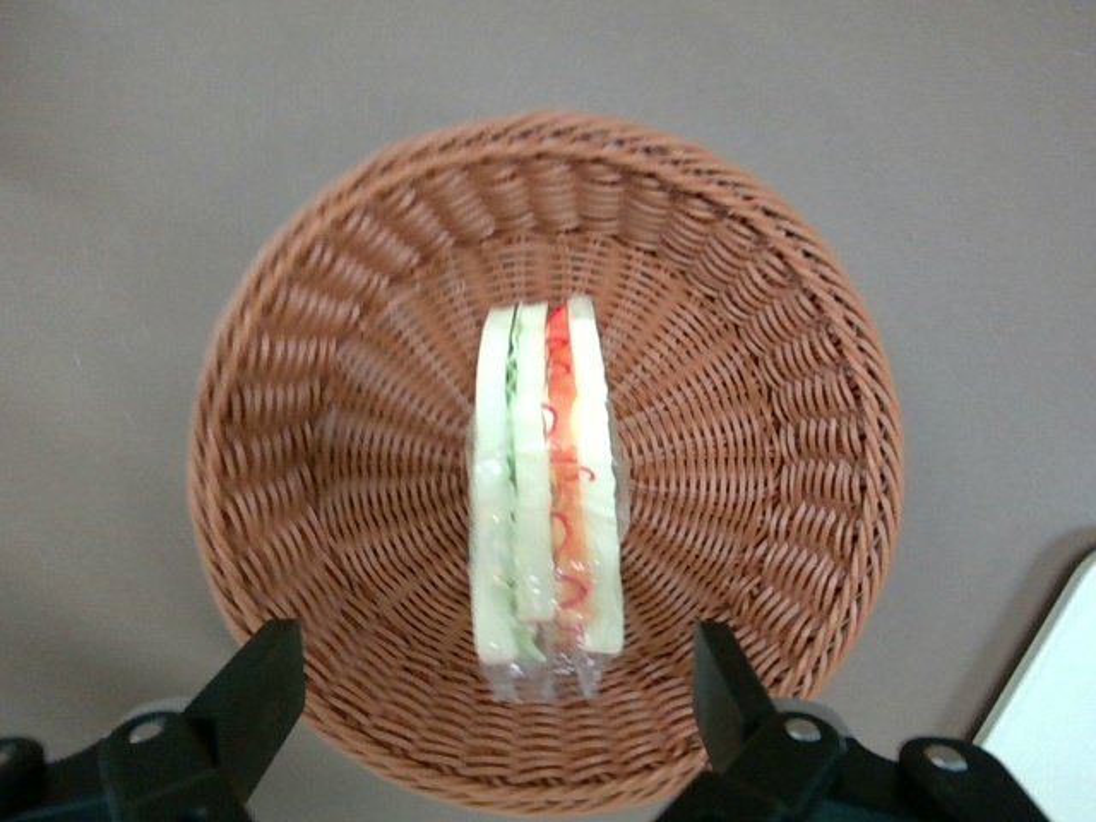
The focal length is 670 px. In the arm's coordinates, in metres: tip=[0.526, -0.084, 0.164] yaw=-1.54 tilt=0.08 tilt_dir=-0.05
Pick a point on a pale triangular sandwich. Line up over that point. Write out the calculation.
Pale triangular sandwich: at (548, 504)
Going straight down, the gripper lands at: (512, 573)
Error right in the image ≈ 0.012 m
Error up in the image ≈ 0.019 m
Image right, in the arm's axes = (cos(yaw), sin(yaw)) = (cos(-1.54), sin(-1.54)) = (0.031, -1.000)
Image up, in the arm's axes = (-sin(yaw), cos(yaw)) = (1.000, 0.031)
Move = error right × image right + error up × image up = 0.012 × (0.031, -1.000) + 0.019 × (1.000, 0.031) = (0.019, -0.011) m
Goal = tip + move = (0.526, -0.084) + (0.019, -0.011) = (0.545, -0.095) m
Distance to move = √(0.019² + (-0.011)²) = 0.022 m
Lined up before moving (within 0.02 m)? 0.022 ≥ 0.02, so no
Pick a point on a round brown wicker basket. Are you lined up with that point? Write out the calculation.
Round brown wicker basket: at (307, 341)
Going straight down, the gripper lands at: (512, 573)
Error right in the image ≈ -0.093 m
Error up in the image ≈ 0.077 m
Image right, in the arm's axes = (cos(yaw), sin(yaw)) = (cos(-1.54), sin(-1.54)) = (0.031, -1.000)
Image up, in the arm's axes = (-sin(yaw), cos(yaw)) = (1.000, 0.031)
Move = error right × image right + error up × image up = -0.093 × (0.031, -1.000) + 0.077 × (1.000, 0.031) = (0.074, 0.095) m
Goal = tip + move = (0.526, -0.084) + (0.074, 0.095) = (0.600, 0.011) m
Distance to move = √(0.074² + 0.095²) = 0.120 m
Lined up (within 0.02 m)? 0.120 ≥ 0.02, so no
